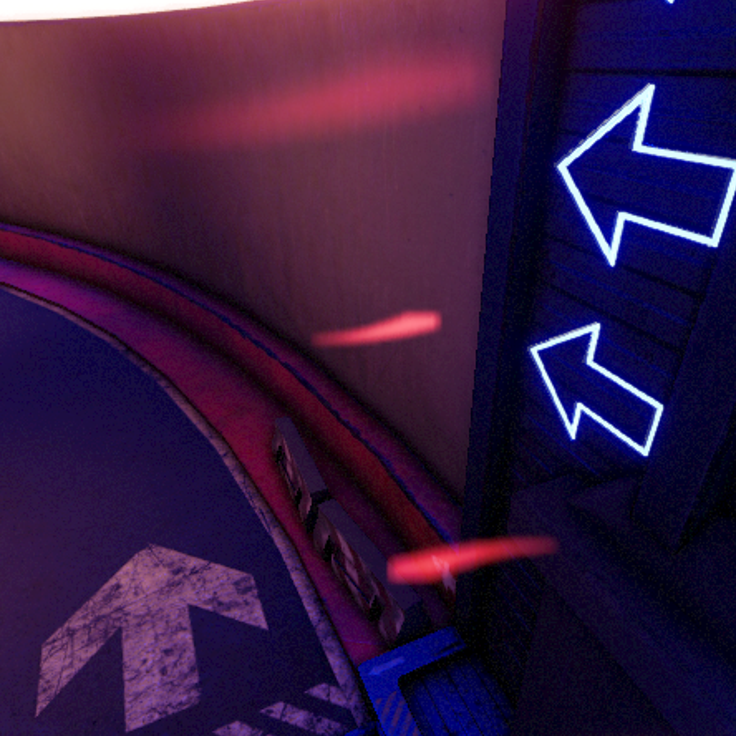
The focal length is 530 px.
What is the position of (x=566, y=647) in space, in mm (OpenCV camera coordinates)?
(1730, 2441, 4227)

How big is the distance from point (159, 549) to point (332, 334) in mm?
5024

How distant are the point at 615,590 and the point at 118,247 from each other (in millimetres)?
20017

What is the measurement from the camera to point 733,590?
2.82 metres

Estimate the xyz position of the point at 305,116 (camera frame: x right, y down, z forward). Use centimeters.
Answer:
(-95, -402, 934)

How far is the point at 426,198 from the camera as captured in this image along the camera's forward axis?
6873 mm

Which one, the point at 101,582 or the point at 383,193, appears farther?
the point at 101,582

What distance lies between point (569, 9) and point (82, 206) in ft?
65.7

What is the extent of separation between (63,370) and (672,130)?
15.8 metres

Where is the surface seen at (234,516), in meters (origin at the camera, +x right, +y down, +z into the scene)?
(-2.43, 2.81, 9.87)

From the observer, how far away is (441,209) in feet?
21.7

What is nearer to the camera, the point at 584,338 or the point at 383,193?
the point at 584,338

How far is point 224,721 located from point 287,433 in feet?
16.6

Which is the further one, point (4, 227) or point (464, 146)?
point (4, 227)

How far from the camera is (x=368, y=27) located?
23.3 ft

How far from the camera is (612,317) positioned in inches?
143

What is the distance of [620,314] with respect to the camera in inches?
140

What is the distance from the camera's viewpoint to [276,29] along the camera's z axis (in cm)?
935

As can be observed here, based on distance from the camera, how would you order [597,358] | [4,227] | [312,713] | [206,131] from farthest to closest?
[4,227]
[206,131]
[312,713]
[597,358]

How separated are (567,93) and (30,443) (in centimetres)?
1266

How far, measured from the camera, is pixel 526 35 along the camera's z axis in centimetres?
371

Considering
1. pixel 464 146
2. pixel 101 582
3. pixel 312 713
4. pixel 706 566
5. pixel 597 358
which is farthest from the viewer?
pixel 101 582

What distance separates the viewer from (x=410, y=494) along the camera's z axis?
26.6 ft
